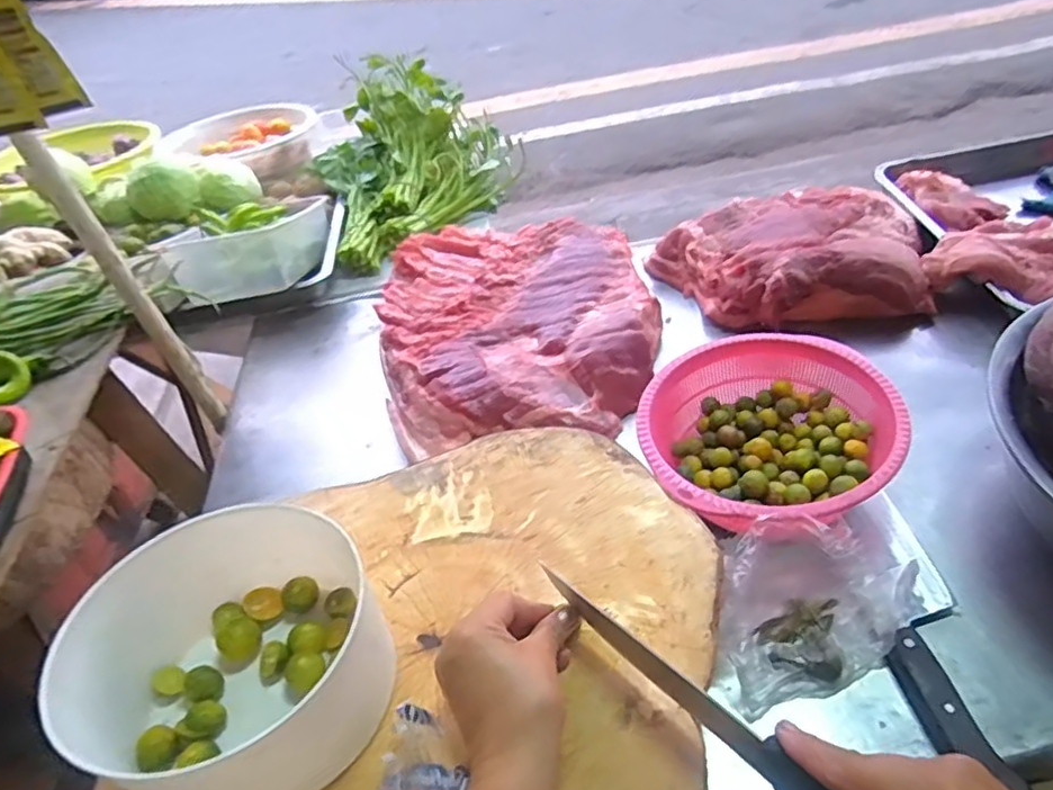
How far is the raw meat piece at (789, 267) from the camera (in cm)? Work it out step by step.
Edge pixels: (646, 271), (923, 247)
Physical size: about 36.2 cm
Size in pixels = sqrt((923 - 646)^2 + (271 - 247)^2) = 278 px
Focal length: about 670 px
Depth = focal length * physical size / size in pixels = 670 * 36.2 / 278 = 87.2 cm
